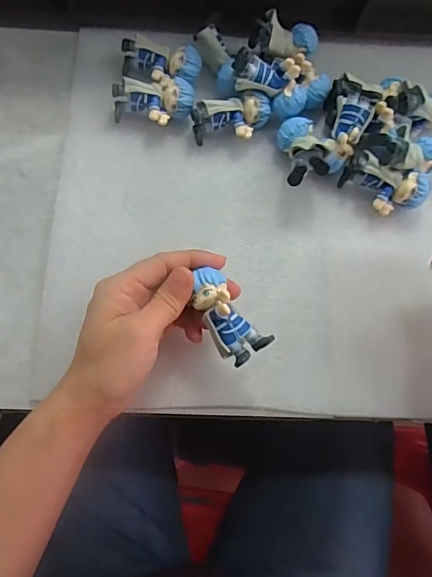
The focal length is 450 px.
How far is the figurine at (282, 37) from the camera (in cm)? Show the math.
Edges: (255, 22), (316, 50)
Real span ~ 5.2 cm
Apparent span = sqrt((316 - 255)**2 + (50 - 22)**2) = 67 px
Depth = focal length * real span / apparent span = 450 * 5.2 / 67 = 34.9 cm
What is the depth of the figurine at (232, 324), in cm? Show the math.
Edges: (192, 271), (258, 351)
Real span ~ 6.1 cm
Apparent span = sqrt((258 - 192)**2 + (351 - 271)**2) = 104 px
Depth = focal length * real span / apparent span = 450 * 6.1 / 104 = 26.4 cm
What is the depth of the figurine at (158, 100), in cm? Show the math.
Edges: (113, 100), (194, 101)
Real span ~ 6.3 cm
Apparent span = sqrt((194 - 113)**2 + (101 - 100)**2) = 81 px
Depth = focal length * real span / apparent span = 450 * 6.3 / 81 = 35.0 cm
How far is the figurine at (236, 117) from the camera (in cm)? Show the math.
Edges: (192, 123), (270, 112)
Real span ~ 6.1 cm
Apparent span = sqrt((270 - 192)**2 + (123 - 112)**2) = 79 px
Depth = focal length * real span / apparent span = 450 * 6.1 / 79 = 34.7 cm
